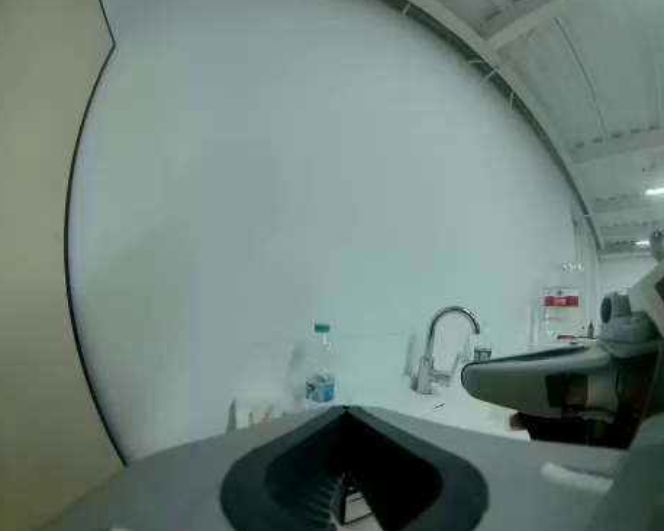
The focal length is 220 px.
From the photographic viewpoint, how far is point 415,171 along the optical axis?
687 mm

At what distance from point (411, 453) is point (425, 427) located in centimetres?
2.4

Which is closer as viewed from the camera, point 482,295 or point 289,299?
point 289,299

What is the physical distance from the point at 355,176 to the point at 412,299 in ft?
1.282

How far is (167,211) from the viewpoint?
0.401 m

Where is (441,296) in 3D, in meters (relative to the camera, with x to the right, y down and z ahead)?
(0.366, 0.098, 0.676)

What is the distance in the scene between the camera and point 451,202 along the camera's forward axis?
74.9 cm

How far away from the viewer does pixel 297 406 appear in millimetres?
417

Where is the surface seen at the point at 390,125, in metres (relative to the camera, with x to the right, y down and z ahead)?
(0.189, -0.474, 0.670)

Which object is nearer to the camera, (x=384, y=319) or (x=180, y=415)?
(x=180, y=415)

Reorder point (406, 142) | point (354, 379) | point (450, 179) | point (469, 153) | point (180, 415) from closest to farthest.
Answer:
point (180, 415) < point (354, 379) < point (406, 142) < point (450, 179) < point (469, 153)

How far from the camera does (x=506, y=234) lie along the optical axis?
0.924 metres

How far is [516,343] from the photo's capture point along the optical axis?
90.7 centimetres

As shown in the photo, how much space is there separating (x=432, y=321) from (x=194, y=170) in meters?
0.694

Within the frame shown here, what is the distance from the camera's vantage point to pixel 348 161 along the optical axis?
58.4 cm

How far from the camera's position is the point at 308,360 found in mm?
482

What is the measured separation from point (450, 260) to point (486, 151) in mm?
726

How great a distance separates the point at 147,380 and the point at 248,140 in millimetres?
577

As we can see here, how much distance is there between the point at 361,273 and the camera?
56.5 centimetres

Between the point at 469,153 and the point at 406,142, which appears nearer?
the point at 406,142

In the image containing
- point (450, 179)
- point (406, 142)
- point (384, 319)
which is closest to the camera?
point (384, 319)

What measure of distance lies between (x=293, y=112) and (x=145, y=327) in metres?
0.618

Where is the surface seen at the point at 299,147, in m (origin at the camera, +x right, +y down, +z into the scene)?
(-0.084, -0.302, 0.533)
